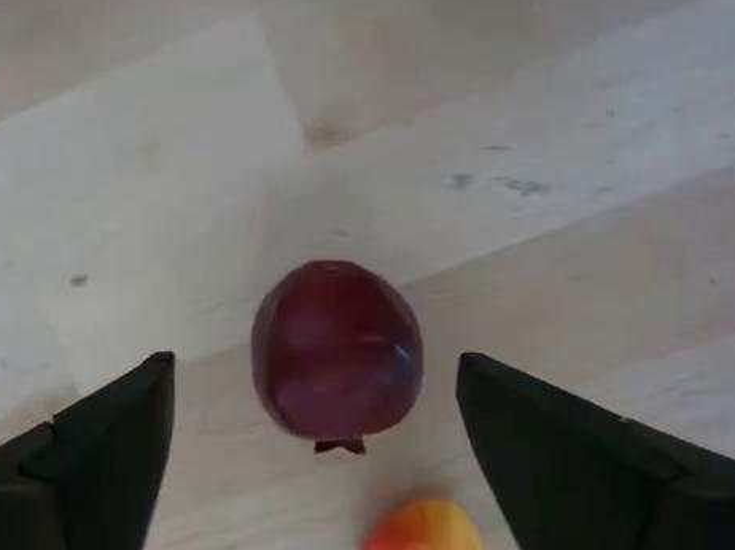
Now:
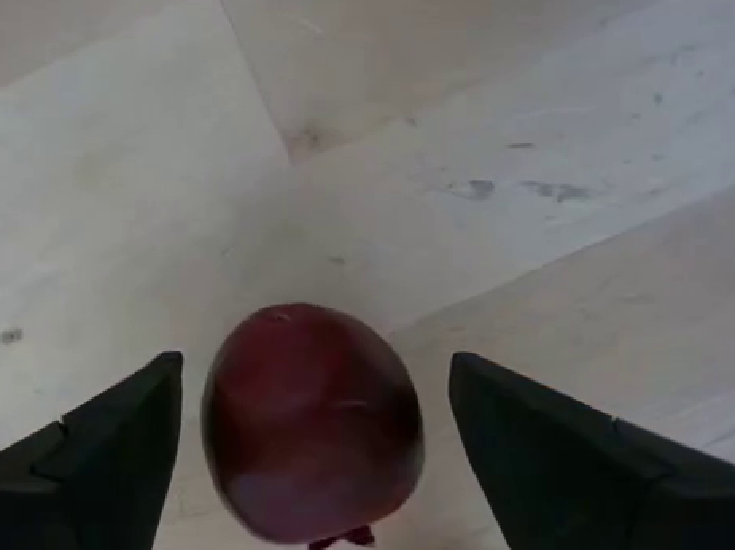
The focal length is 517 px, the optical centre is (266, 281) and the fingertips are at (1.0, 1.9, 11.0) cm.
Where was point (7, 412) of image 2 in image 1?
[73, 343]
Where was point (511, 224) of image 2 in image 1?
[485, 211]
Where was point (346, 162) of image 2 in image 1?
[353, 155]
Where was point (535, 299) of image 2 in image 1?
[503, 272]
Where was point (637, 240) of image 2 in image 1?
[589, 229]
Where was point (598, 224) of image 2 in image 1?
[558, 214]
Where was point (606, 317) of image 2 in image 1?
[561, 290]
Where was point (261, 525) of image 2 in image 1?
[296, 422]
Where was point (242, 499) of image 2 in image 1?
[284, 401]
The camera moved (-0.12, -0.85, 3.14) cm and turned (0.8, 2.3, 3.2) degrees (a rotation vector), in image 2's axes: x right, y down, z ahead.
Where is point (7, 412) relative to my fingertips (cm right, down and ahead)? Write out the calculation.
Match in image 1: (73, 343)
Lens distortion: small
Corrected for the turn = (73, 343) rotated by (-0.8, -2.3, -3.2) degrees = (53, 363)
Disparity in y = 363 - 412 = -49 px
Pixels from centre = 363 - 281 = 82 px
Depth = (focal length · move down - pixels from centre · move ahead) / disparity = (517 · (-0.85) - 82 · 3.14) / (-49) = (-439.45 - 257.48) / (-49) = -696.93 / (-49) = 14.2 cm
Right of the camera = (x - centre x) · depth / focal length = (7 - 266) · 14.2 / 517 = -7.1 cm
Down from the camera = (y - centre y) · depth / focal length = (412 - 281) · 14.2 / 517 = 3.6 cm
Offset = (right, down, depth) - fingertips = (-7.1, 3.6, 14.2) - (1.0, 1.9, 11.0) = (-8.1, 1.7, 3.2) cm
Between the fingers? no
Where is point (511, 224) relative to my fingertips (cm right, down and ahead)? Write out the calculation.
Match in image 1: (485, 211)
Lens distortion: small
Corrected for the turn = (485, 211) rotated by (-0.8, -2.3, -3.2) degrees = (457, 208)
Disparity in x = 457 - 511 = -54 px
Pixels from centre = 457 - 266 = 191 px
Depth = (focal length · move right - pixels from centre · move ahead) / disparity = (517 · (-0.12) - 191 · 3.14) / (-54) = (-62.04 - 599.74) / (-54) = -661.78 / (-54) = 12.3 cm
Right of the camera = (x - centre x) · depth / focal length = (511 - 266) · 12.3 / 517 = 5.8 cm
Down from the camera = (y - centre y) · depth / focal length = (224 - 281) · 12.3 / 517 = -1.4 cm
Offset = (right, down, depth) - fingertips = (5.8, -1.4, 12.3) - (1.0, 1.9, 11.0) = (4.8, -3.3, 1.3) cm
Between the fingers? no
